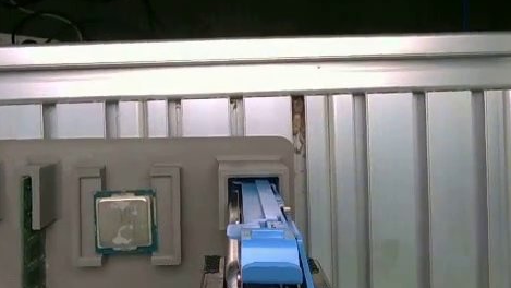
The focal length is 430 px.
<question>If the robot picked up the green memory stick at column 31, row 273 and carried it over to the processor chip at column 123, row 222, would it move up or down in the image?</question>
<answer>up</answer>
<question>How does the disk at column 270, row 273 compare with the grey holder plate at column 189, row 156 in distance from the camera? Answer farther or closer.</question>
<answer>closer</answer>
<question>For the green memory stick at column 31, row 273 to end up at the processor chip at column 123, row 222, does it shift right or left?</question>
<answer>right</answer>
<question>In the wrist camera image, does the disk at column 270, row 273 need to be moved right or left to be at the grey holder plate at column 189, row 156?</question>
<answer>left</answer>
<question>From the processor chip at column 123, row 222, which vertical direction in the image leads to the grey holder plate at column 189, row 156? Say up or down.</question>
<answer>up</answer>
